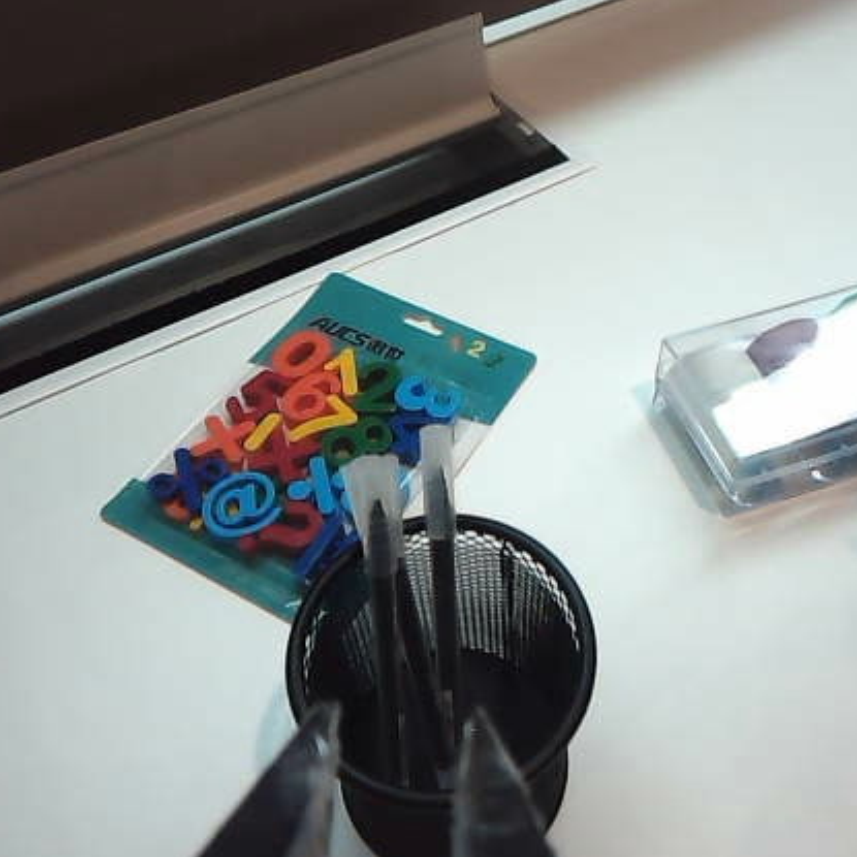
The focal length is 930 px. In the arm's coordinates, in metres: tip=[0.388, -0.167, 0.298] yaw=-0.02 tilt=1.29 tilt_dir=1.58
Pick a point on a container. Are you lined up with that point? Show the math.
Container: pixel (440, 690)
Going straight down, the gripper lands: below the image
Error right in the image ≈ -0.024 m
Error up in the image ≈ 0.105 m
Image right, in the arm's axes = (cos(yaw), sin(yaw)) = (cos(-0.02), sin(-0.02)) = (1.000, -0.020)
Image up, in the arm's axes = (-sin(yaw), cos(yaw)) = (0.020, 1.000)
Move = error right · image right + error up · image up = -0.024 · (1.000, -0.020) + 0.105 · (0.020, 1.000) = (-0.022, 0.105) m
New position = tip + move = (0.388, -0.167) + (-0.022, 0.105) = (0.366, -0.062) m
Length of the move = √((-0.022)² + 0.105²) = 0.107 m
Lined up (within 0.02 m)? 0.107 ≥ 0.02, so no
